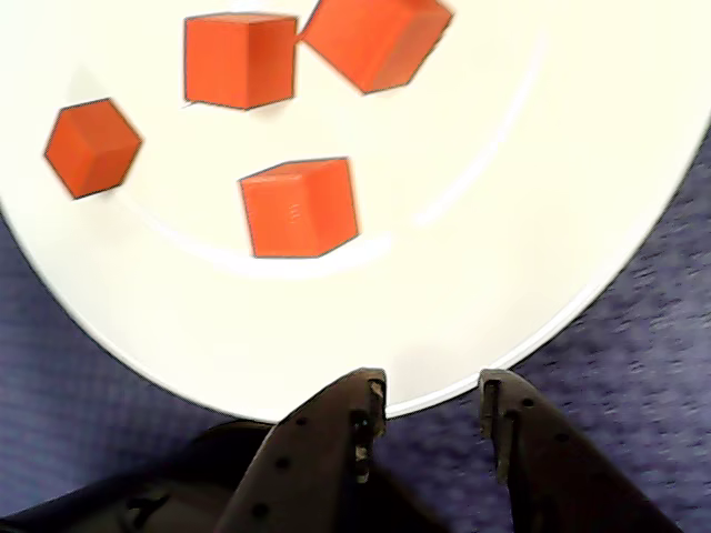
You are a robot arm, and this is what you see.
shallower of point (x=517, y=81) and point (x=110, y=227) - point (x=517, y=81)
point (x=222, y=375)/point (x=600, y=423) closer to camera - point (x=600, y=423)
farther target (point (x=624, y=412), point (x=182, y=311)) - point (x=182, y=311)
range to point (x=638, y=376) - 14.9 centimeters
